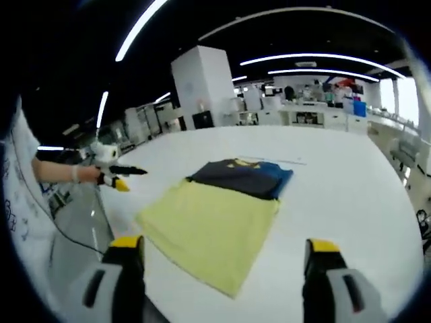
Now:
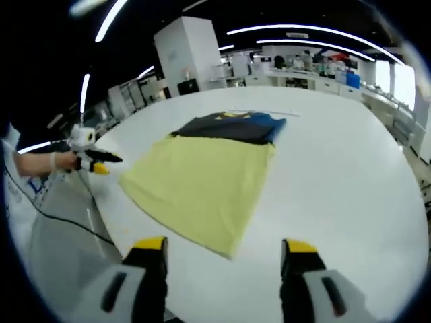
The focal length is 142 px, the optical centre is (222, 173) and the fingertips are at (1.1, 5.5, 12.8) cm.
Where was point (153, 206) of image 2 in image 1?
[169, 249]
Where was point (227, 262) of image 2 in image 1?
[230, 300]
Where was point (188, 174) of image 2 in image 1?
[201, 225]
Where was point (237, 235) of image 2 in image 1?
[240, 280]
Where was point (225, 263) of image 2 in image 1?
[229, 300]
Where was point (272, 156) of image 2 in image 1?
[277, 212]
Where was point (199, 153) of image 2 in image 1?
[211, 204]
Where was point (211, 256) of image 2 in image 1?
[217, 294]
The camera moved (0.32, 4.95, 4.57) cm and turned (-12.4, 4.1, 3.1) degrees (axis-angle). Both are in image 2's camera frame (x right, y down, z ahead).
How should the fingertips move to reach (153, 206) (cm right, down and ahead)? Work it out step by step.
Same point in image 1: (169, 249)
Lens distortion: noticeable, but triangulation still works here
Corrected for the turn = (169, 249) rotated by (12.4, -4.1, -3.1) degrees = (166, 217)
Parallax in x = 166 - 153 = 13 px
Pixels from centre = 166 - 222 = -56 px
Depth = (focal length * move right - pixels from centre * move ahead) / parallax = (142 * 0.32 - (-56) * 4.57) / 13 = (45.44 - (-255.92)) / 13 = 301.36 / 13 = 23.2 cm
Right of the camera ≈ -12.7 cm
Down from the camera ≈ 6.0 cm
From the fingertips = (right, down, depth) - fingertips = (-12.7, 6.0, 23.2) - (1.1, 5.5, 12.8) = (-13.8, 0.5, 10.4) cm
Between the fingers? no
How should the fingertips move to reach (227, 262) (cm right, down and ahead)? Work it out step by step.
Same point in image 1: (230, 300)
Lens distortion: too large to triangulate
Depth ≈ 14.2 cm
Right of the camera ≈ 0.5 cm
Down from the camera ≈ 10.4 cm
From the fingertips = (right, down, depth) - fingertips = (0.5, 10.4, 14.2) - (1.1, 5.5, 12.8) = (-0.6, 4.9, 1.4) cm
Between the fingers? no
